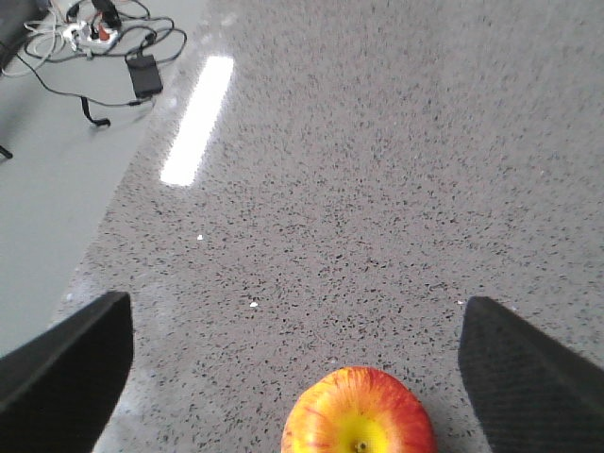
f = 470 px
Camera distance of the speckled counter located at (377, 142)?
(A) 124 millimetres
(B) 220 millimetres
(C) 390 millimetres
C
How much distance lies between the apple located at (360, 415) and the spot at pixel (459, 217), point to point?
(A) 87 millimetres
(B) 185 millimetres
B
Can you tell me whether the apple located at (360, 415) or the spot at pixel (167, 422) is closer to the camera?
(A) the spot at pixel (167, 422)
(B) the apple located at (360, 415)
B
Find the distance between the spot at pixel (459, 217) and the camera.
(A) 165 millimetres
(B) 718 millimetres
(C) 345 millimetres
C
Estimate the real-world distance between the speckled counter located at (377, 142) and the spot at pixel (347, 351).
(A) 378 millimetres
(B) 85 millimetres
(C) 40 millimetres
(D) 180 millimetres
D
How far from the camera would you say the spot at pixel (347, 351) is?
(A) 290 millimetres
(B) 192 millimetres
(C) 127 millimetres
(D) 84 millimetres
A
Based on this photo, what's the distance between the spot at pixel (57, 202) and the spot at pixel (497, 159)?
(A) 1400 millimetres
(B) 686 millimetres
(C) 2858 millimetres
A
